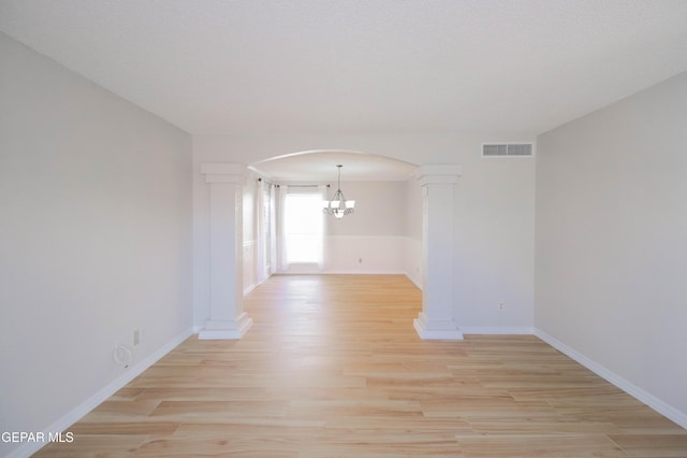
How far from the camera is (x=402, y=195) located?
816 cm

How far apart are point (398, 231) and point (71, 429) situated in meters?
7.07

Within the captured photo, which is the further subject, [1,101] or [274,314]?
[274,314]

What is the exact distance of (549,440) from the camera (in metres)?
2.02

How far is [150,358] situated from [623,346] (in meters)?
4.25

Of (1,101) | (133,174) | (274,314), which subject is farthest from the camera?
(274,314)

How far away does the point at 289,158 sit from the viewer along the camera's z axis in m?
5.20

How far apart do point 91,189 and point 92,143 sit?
349 millimetres

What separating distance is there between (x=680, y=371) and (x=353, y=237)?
6470 mm

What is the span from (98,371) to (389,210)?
22.2 ft

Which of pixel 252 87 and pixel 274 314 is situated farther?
pixel 274 314

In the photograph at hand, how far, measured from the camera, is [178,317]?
350cm

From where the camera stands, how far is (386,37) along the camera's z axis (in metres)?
1.71

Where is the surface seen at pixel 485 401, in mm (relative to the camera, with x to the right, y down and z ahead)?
(1121, 1358, 2430)

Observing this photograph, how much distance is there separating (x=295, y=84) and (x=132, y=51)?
1024mm

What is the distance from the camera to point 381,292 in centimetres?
596

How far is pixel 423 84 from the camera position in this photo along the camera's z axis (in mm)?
2316

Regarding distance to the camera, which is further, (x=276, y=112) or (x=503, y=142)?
(x=503, y=142)

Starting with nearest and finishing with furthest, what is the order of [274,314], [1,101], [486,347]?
1. [1,101]
2. [486,347]
3. [274,314]

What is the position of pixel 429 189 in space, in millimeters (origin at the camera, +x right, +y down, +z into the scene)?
(1039, -471, 3709)

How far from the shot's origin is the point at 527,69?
2.09 meters

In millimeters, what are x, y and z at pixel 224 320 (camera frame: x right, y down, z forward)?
(-1428, 1105, 3711)

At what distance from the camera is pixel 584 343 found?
9.88ft
